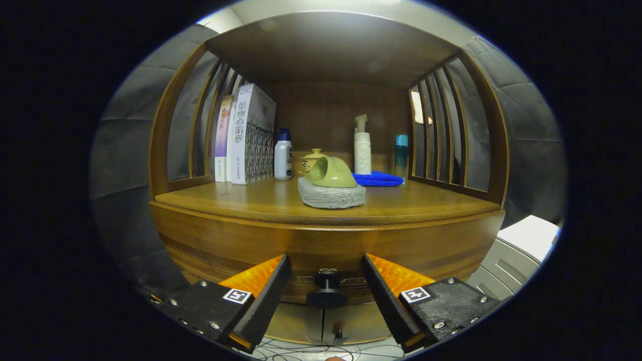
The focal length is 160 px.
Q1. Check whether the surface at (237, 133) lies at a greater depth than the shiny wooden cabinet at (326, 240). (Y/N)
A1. Y.

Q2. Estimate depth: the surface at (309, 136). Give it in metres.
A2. Roughly 0.575 metres.

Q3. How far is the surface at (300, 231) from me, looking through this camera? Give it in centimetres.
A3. Roughly 13.6 centimetres.

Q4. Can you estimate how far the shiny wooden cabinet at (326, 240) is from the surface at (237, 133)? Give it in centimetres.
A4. Roughly 33.2 centimetres.

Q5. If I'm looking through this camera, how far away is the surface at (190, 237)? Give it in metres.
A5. Roughly 0.141 metres.

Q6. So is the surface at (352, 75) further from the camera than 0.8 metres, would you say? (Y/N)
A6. N.

